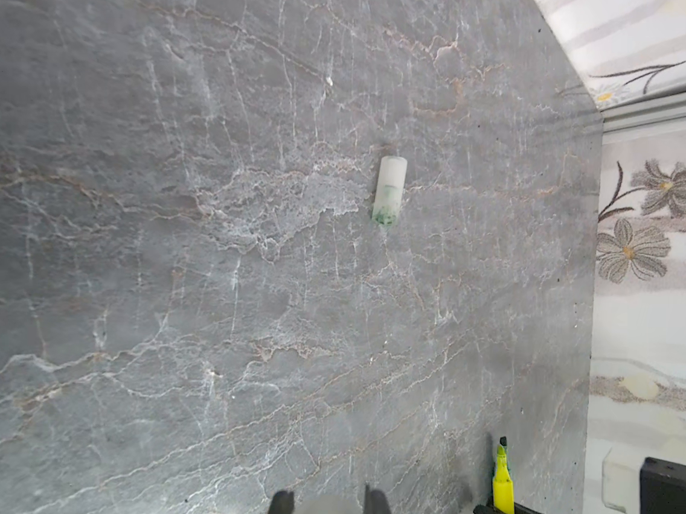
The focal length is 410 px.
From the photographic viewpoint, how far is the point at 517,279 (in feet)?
1.32

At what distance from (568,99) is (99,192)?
55.2cm

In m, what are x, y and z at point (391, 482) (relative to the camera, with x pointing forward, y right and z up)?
(0.253, 0.031, -0.135)

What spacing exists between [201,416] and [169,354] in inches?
1.13

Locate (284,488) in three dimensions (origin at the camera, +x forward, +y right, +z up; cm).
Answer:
(19.0, -2.8, -10.5)

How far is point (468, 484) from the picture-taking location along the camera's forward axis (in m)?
0.33

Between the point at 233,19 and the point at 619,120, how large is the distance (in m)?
0.75

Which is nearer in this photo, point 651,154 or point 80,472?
point 80,472

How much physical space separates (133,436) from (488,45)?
37.0 centimetres

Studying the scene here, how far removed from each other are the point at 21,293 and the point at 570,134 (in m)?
0.58

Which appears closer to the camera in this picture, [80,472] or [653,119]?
[80,472]

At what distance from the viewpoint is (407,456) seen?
0.27 meters

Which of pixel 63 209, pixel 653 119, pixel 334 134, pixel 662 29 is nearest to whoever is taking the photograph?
pixel 63 209

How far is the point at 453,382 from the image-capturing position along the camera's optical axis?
0.31 meters

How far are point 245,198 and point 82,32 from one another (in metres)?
0.08

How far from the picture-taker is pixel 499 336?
0.37m

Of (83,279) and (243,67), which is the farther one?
(243,67)

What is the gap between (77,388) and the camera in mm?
128

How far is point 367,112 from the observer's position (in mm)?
237

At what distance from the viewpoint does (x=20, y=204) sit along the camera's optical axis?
0.391ft

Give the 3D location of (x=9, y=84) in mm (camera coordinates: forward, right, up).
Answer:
(118, -98, 47)

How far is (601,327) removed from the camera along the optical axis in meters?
0.70

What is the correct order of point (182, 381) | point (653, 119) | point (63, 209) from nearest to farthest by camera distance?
point (63, 209) → point (182, 381) → point (653, 119)
